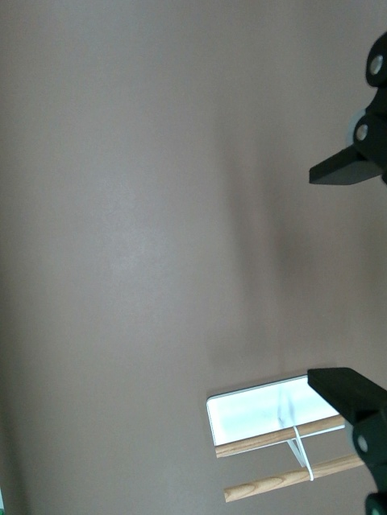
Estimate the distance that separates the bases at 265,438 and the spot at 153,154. 45.8 cm.
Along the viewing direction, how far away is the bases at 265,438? 44.1 cm.
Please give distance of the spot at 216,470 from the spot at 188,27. 74.3 cm.
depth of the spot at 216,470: 54.2 cm.
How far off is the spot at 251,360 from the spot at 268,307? 9.5 cm.
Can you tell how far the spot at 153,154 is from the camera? 50.1 cm.
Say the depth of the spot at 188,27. 49.3 cm.
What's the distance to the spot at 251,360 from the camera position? 53.5 cm.
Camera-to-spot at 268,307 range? 53.2 cm.
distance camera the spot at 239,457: 54.5 cm.
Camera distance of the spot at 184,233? 51.3 cm.
